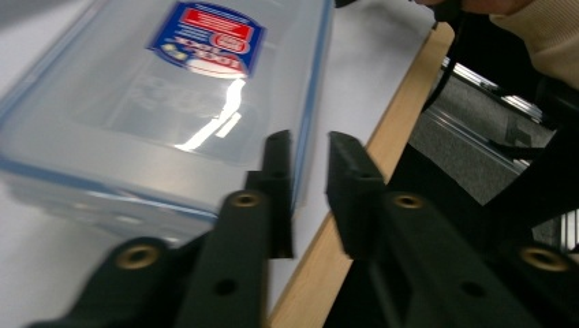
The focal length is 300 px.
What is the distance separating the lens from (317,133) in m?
0.235

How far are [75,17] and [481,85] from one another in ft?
5.715

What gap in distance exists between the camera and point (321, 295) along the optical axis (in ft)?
0.584

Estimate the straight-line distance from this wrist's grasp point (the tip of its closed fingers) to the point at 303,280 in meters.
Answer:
0.103

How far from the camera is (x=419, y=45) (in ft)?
1.128

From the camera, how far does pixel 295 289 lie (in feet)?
0.572

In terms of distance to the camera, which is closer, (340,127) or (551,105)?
(340,127)

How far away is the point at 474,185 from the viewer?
3.857ft

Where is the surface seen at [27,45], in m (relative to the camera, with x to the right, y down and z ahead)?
(-0.183, -0.083, 0.206)

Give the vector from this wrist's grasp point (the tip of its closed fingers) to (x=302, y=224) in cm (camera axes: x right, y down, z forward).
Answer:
(0.4, 4.4, 8.7)

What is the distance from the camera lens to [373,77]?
0.953 feet

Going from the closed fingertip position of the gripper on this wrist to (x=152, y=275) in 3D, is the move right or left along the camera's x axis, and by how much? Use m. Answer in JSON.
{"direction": "left", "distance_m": 0.031}

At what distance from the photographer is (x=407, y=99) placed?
31.4 centimetres

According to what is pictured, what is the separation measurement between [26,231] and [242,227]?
155mm

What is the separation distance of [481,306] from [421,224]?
22 mm

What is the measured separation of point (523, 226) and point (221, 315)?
46.5 centimetres

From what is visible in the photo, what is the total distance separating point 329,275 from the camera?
18.5 centimetres

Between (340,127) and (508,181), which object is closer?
(340,127)

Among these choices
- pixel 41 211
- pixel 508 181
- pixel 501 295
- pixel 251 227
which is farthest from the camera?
pixel 508 181

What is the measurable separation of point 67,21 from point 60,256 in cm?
18.0

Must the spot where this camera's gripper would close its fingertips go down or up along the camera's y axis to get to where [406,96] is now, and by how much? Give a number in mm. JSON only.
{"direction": "up", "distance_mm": 68}

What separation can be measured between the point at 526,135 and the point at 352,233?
1.767 m

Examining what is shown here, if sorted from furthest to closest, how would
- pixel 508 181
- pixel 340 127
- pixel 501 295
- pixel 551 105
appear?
pixel 508 181 > pixel 551 105 > pixel 340 127 > pixel 501 295

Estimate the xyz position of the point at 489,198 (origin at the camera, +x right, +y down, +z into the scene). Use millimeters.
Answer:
(788, 136, 1160)

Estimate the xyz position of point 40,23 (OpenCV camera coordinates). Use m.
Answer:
(-0.184, -0.103, 0.217)

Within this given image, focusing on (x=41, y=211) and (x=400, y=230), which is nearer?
(x=400, y=230)

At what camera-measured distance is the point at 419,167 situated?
0.397m
